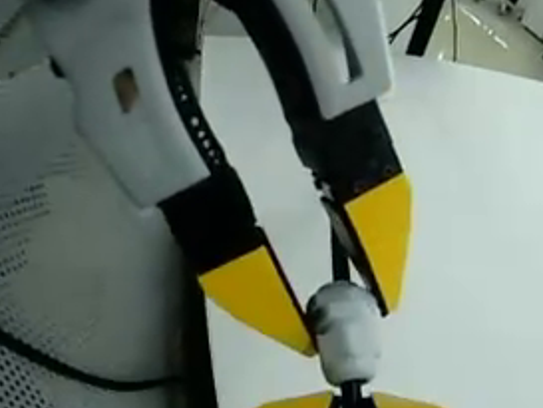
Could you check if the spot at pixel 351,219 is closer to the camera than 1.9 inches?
no
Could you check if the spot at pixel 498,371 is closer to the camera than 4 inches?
no
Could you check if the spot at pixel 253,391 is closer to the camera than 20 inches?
yes
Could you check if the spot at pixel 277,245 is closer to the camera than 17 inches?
yes
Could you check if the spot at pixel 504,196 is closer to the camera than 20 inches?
yes
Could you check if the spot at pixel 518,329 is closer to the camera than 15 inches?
yes
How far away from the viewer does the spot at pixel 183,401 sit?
8.9 inches
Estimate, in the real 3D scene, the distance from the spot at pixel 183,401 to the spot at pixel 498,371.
8.5 inches
